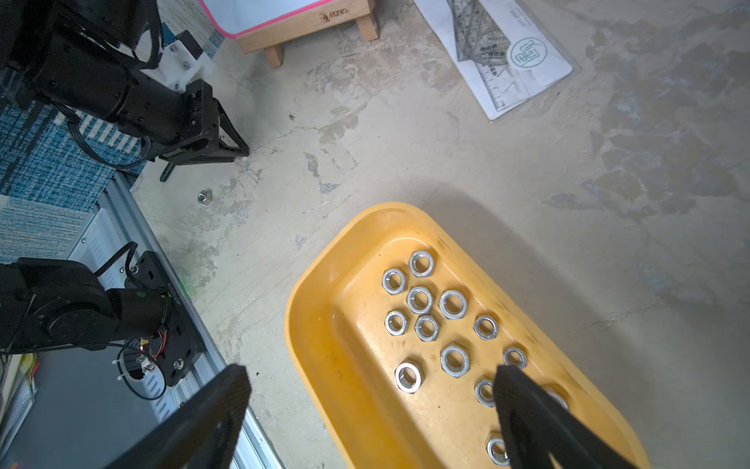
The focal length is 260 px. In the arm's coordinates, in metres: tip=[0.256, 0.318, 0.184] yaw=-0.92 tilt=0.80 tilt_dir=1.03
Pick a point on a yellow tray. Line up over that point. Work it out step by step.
Yellow tray: pixel (431, 427)
Where the gripper would land: (434, 339)
Offset right in the picture ≈ -0.009 m
Offset up in the picture ≈ -0.071 m
Picture right, in the arm's axes = (cos(yaw), sin(yaw)) = (cos(-0.92), sin(-0.92)) = (0.606, -0.796)
Picture up, in the arm's axes = (-sin(yaw), cos(yaw)) = (0.796, 0.606)
Move = offset right · picture right + offset up · picture up = -0.009 · (0.606, -0.796) + (-0.071) · (0.796, 0.606) = (-0.062, -0.036) m
New position = tip + move = (0.256, 0.318) + (-0.062, -0.036) = (0.194, 0.282) m
Distance to move = √((-0.062)² + (-0.036)²) = 0.072 m
Already lined up (within 0.02 m)? 0.072 ≥ 0.02, so no
